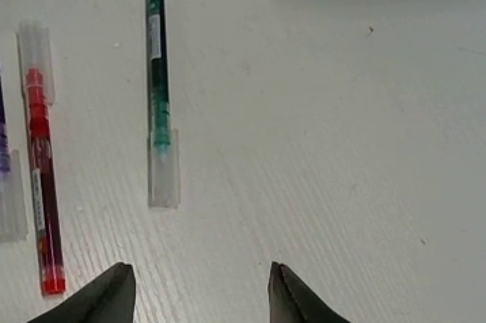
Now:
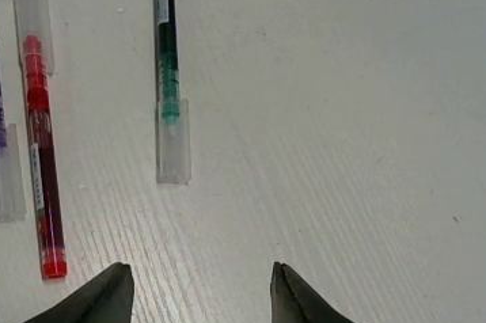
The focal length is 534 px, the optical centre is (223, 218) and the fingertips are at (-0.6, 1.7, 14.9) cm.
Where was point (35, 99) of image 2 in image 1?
[37, 128]
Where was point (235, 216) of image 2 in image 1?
[220, 237]
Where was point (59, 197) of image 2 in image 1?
[58, 219]
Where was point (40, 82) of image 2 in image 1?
[41, 111]
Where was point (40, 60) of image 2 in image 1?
[41, 91]
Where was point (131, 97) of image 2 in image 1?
[125, 127]
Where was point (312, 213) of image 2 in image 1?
[291, 235]
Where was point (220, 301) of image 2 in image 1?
[206, 317]
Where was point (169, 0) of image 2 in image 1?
[161, 37]
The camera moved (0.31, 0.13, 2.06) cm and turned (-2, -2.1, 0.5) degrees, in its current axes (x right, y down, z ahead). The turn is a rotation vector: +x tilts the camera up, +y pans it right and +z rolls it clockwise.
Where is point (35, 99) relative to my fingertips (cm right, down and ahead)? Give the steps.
Same point in image 1: (37, 128)
Lens distortion: small
Corrected for the turn = (37, 128) rotated by (2, 2.1, -0.5) degrees = (57, 111)
Parallax in x = 57 - 35 = 22 px
Pixels from centre = 57 - 223 = -166 px
Depth = (focal length · move right - pixels from centre · move ahead) / parallax = (534 · 0.31 - (-166) · 2.06) / 22 = (165.54 - (-341.96)) / 22 = 507.5 / 22 = 23.1 cm
Right of the camera = (x - centre x) · depth / focal length = (35 - 223) · 23.1 / 534 = -8.1 cm
Down from the camera = (y - centre y) · depth / focal length = (99 - 218) · 23.1 / 534 = -5.1 cm
From the fingertips = (right, down, depth) - fingertips = (-8.1, -5.1, 23.1) - (-0.6, 1.7, 14.9) = (-7.5, -6.8, 8.2) cm
Between the fingers? no
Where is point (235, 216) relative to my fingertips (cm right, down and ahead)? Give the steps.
Same point in image 1: (220, 237)
Lens distortion: small
Corrected for the turn = (220, 237) rotated by (2, 2.1, -0.5) degrees = (240, 218)
Parallax in x = 240 - 235 = 5 px, too small to triangulate
Depth by eye ≈ 25.1 cm
Right of the camera = (x - centre x) · depth / focal length = (235 - 223) · 25.1 / 534 = 0.6 cm
Down from the camera = (y - centre y) · depth / focal length = (216 - 218) · 25.1 / 534 = -0.1 cm
From the fingertips = (right, down, depth) - fingertips = (0.6, -0.1, 25.1) - (-0.6, 1.7, 14.9) = (1.2, -1.8, 10.2) cm
Between the fingers? no
